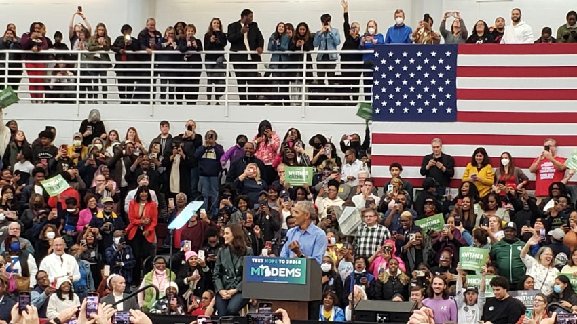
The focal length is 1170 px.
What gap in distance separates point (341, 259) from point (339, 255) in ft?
0.71

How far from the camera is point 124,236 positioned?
1652 centimetres

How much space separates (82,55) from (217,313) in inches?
397

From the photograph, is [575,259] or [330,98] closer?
[575,259]

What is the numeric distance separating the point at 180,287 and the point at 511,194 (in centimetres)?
506

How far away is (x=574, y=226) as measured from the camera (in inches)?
587

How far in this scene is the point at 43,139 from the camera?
19.1m

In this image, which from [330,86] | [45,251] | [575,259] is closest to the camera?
[575,259]

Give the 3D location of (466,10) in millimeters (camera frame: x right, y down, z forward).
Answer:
(3487, -2968, 22932)

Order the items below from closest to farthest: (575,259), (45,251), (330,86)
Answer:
(575,259), (45,251), (330,86)

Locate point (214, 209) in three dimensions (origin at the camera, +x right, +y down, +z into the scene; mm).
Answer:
(-1148, 729, 18095)

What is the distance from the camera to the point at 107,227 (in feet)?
53.6

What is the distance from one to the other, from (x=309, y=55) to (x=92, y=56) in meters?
3.96

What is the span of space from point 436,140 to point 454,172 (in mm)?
565

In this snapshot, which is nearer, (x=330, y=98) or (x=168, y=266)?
(x=168, y=266)

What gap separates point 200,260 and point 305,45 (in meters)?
6.86

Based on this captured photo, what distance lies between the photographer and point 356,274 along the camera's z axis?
14215 mm

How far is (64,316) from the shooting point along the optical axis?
7484 millimetres

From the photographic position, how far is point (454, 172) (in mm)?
17966

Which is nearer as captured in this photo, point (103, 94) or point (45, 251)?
point (45, 251)

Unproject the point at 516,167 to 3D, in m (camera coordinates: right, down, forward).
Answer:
(3.47, 0.09, 17.79)

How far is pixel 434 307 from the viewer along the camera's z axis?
1263 cm

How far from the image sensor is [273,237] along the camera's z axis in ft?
53.5
